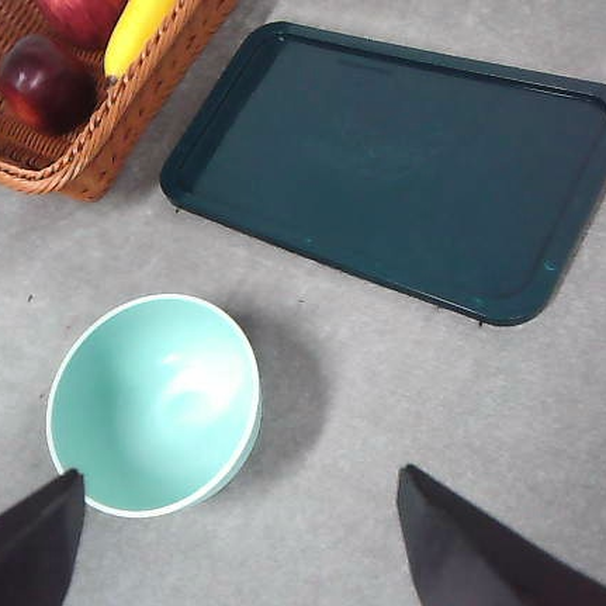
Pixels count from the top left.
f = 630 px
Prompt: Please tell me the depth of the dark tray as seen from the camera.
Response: 387 mm

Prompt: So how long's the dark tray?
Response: 266 mm

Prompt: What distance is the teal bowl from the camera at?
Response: 394 mm

